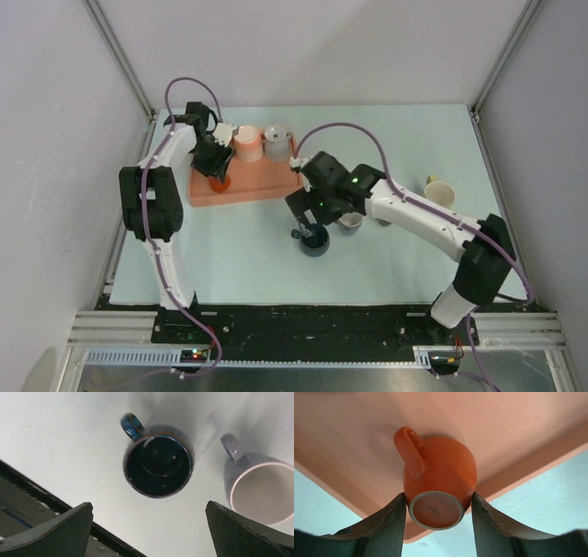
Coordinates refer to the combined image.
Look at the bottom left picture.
Q: Tell me whether the jaws would still fall short of the upright pale mug at pixel (266, 492) once pushed 0.03 m along their axis. (Y/N)
A: Y
Q: Say whether the arm needs to shift left or right to align with the upright dark blue mug at pixel (158, 464).
A: Right.
Q: Quick one: lateral offset from the jaws to the upright pale mug at pixel (266, 492)?
A: It's 0.139 m to the right.
Q: Depth of the upright dark blue mug at pixel (158, 464) from the viewer?
A: That's 0.278 m.
